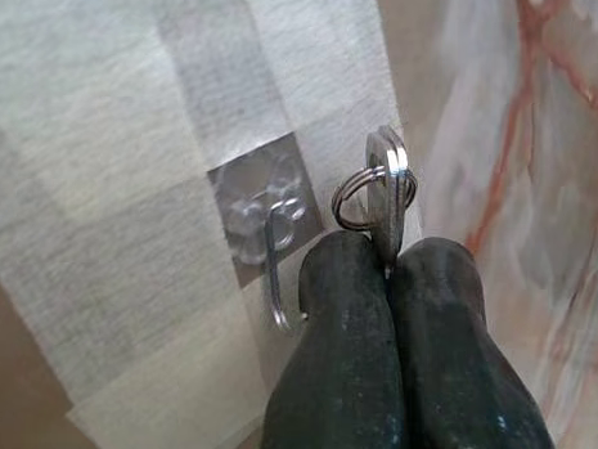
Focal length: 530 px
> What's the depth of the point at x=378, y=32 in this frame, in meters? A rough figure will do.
0.12 meters
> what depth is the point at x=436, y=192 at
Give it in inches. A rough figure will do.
6 inches
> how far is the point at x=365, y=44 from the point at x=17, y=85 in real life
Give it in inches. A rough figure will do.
3 inches
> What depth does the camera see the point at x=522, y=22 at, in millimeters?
164 millimeters
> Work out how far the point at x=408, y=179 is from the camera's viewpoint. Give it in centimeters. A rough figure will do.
10 centimeters
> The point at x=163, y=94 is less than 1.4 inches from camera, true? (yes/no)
No
